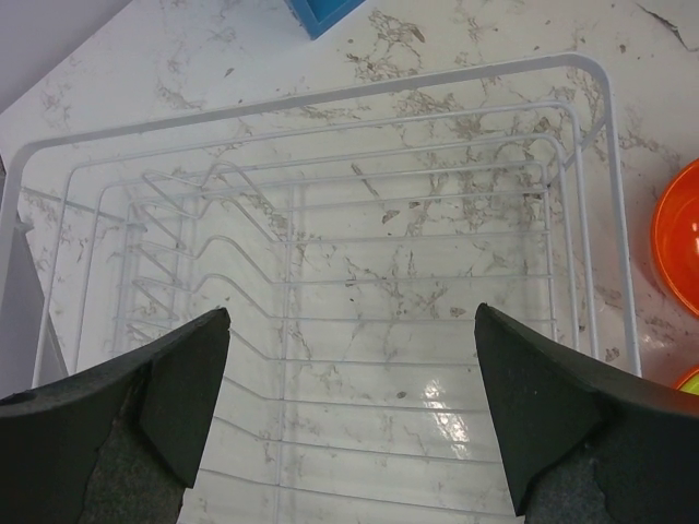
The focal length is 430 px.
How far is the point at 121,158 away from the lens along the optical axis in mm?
433

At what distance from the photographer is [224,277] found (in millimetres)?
374

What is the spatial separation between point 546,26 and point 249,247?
0.301 meters

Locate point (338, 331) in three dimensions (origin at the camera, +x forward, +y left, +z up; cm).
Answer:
(34.0, 1.4, -5.4)

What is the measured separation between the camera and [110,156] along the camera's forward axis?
1.468 feet

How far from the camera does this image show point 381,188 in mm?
350

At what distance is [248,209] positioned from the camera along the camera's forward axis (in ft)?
1.263

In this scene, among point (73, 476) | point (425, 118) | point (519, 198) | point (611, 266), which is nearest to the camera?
point (73, 476)

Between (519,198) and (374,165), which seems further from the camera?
(374,165)

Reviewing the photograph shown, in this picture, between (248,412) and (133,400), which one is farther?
(248,412)

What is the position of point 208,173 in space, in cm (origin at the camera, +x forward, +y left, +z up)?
(40.0, 13.8, 8.5)

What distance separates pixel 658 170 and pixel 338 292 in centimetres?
24.5

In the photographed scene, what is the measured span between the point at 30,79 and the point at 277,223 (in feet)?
1.277

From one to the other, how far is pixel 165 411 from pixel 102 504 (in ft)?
0.080

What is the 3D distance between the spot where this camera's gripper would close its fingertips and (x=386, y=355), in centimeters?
18.5

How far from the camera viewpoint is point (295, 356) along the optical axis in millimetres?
346

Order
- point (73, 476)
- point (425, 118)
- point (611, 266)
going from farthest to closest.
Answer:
point (425, 118) → point (611, 266) → point (73, 476)

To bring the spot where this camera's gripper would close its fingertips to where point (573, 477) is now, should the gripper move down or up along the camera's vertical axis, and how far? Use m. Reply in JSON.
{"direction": "down", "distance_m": 0.023}

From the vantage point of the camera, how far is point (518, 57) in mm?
336

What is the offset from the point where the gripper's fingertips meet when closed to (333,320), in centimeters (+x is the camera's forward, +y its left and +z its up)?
(19.3, 1.6, -2.7)

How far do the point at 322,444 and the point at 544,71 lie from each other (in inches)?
13.16

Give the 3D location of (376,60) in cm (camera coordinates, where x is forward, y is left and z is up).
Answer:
(37.3, -1.8, 17.8)

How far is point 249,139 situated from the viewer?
39.0 cm

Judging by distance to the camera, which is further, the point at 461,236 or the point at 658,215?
the point at 461,236

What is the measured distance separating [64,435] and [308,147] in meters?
0.338

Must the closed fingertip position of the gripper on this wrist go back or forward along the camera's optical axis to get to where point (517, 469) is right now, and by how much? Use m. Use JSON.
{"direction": "back", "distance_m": 0.039}

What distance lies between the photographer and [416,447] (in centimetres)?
30.7
